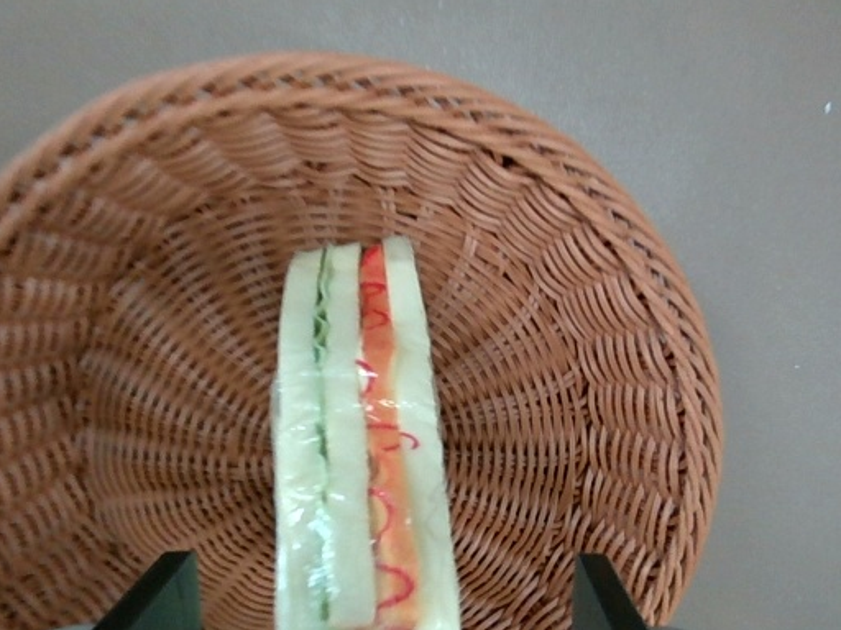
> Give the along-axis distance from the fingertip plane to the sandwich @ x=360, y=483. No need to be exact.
2 centimeters.
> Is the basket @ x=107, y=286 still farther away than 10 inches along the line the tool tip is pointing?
No.
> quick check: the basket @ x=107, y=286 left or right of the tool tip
Left.
